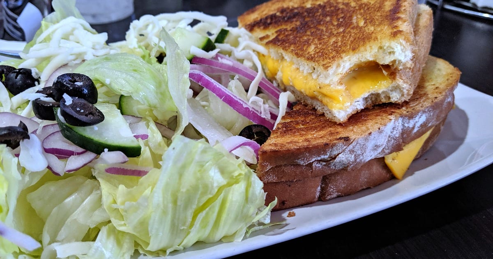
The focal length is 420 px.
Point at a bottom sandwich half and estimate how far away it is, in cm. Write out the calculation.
Pixel: (354, 143)
Edges: (264, 185), (453, 99)
Span in pixels = sqrt((453 - 264)^2 + (185 - 99)^2) = 208 px
Physical span ≈ 10.4 cm
Distance from the camera = focal length * physical span / span in pixels = 420 * 10.4 / 208 = 21.0 cm
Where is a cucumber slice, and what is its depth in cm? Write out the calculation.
Pixel: (103, 133)
Edges: (58, 125), (137, 141)
Span in pixels = sqrt((137 - 58)^2 + (141 - 125)^2) = 81 px
Physical span ≈ 3.6 cm
Distance from the camera = focal length * physical span / span in pixels = 420 * 3.6 / 81 = 18.7 cm
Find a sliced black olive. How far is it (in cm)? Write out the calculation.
Pixel: (74, 87)
Edges: (53, 84), (97, 91)
Span in pixels = sqrt((97 - 53)^2 + (91 - 84)^2) = 45 px
Physical span ≈ 2.1 cm
Distance from the camera = focal length * physical span / span in pixels = 420 * 2.1 / 45 = 19.6 cm
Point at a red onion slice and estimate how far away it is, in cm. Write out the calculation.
Pixel: (243, 73)
Edges: (194, 56), (279, 92)
Span in pixels = sqrt((279 - 194)^2 + (92 - 56)^2) = 92 px
Physical span ≈ 5.7 cm
Distance from the camera = focal length * physical span / span in pixels = 420 * 5.7 / 92 = 26.0 cm
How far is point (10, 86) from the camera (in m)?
0.24
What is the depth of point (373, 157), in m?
0.21
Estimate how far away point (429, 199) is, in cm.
21.6
